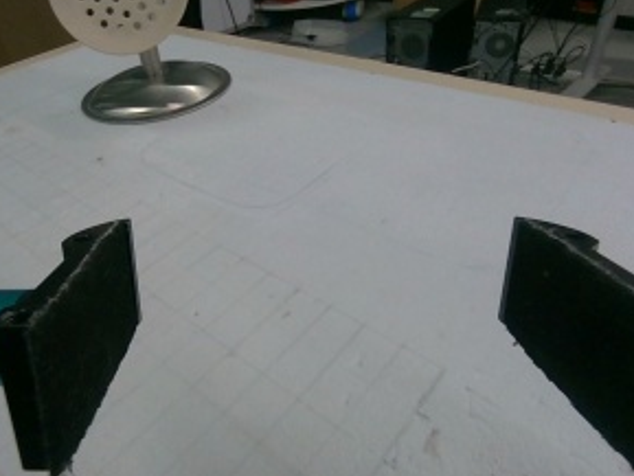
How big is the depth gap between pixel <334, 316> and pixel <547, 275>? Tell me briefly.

Roughly 135mm.

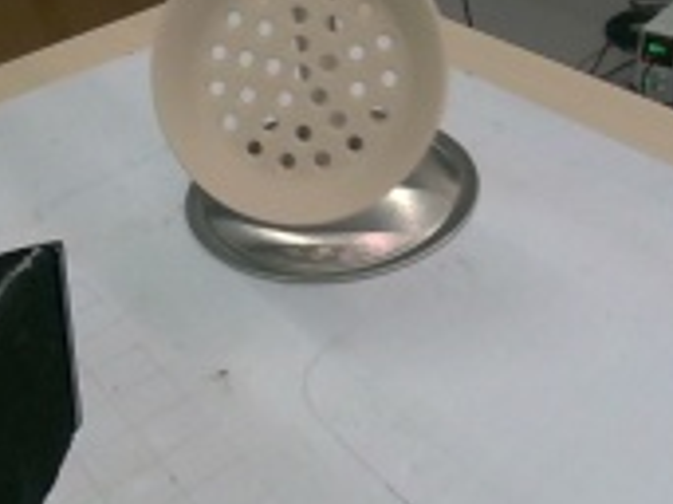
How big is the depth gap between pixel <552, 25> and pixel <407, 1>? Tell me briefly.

Roughly 1769mm.

